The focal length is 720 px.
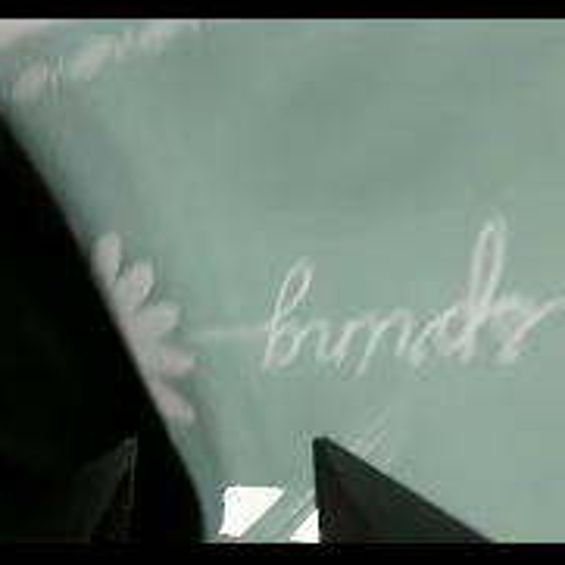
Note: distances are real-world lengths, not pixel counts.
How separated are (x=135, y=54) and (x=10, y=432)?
17.7cm

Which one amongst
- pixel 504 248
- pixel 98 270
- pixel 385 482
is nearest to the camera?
pixel 385 482

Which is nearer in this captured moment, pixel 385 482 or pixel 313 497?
pixel 385 482

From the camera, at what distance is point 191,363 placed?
0.288 metres

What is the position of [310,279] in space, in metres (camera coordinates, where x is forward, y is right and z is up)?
(0.250, 0.010, 0.001)

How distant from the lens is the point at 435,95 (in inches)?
8.47

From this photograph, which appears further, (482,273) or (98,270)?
(98,270)

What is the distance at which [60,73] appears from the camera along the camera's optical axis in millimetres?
277

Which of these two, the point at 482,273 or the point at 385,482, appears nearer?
the point at 385,482

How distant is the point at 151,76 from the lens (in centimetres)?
25.8

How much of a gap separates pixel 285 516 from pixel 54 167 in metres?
0.172

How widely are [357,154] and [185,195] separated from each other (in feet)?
0.227

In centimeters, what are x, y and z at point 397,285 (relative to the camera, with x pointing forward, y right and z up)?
(23.5, 3.7, -0.1)

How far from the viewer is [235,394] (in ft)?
0.923

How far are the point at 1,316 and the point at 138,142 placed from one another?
106 millimetres

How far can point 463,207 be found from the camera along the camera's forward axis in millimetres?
218

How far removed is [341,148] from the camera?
23.2 centimetres

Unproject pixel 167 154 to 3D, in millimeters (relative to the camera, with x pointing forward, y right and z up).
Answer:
(265, -43, 47)

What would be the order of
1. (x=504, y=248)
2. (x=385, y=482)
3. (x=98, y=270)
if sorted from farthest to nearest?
(x=98, y=270) → (x=504, y=248) → (x=385, y=482)

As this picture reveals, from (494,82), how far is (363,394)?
109mm

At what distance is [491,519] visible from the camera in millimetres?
243

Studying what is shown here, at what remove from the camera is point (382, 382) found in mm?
248

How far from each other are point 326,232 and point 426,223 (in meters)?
0.034
